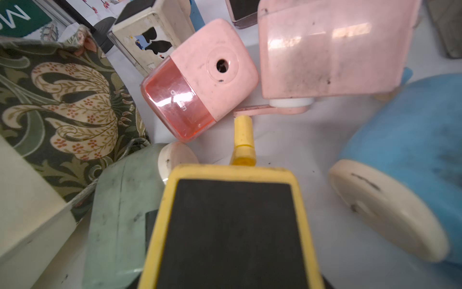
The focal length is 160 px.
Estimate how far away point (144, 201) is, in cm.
10.0
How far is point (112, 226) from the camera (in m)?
0.10
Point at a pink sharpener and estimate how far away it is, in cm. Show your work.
Position in the image: (202, 80)
Opposite edges: (158, 116), (244, 46)
Size in the image = √((244 − 158)² + (116 − 46)²) = 111 px
Actual size ≈ 7.5 cm
Distance = focal length × actual size ÷ size in the image = 160 × 7.5 ÷ 111 = 10.8 cm
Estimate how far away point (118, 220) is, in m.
0.10
